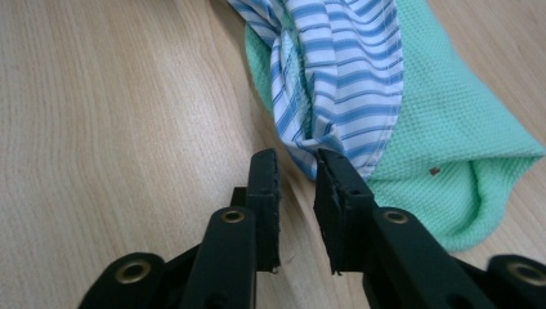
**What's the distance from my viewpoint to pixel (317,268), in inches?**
Around 4.5 inches.

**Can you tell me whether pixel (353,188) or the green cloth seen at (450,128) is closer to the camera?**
Pixel (353,188).

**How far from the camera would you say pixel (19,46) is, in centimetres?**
Around 11.6 centimetres.

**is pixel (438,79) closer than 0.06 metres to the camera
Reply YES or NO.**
NO.

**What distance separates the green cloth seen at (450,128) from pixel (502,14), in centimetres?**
Around 18.0 centimetres.

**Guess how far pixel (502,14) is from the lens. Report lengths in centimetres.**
Around 23.5 centimetres.

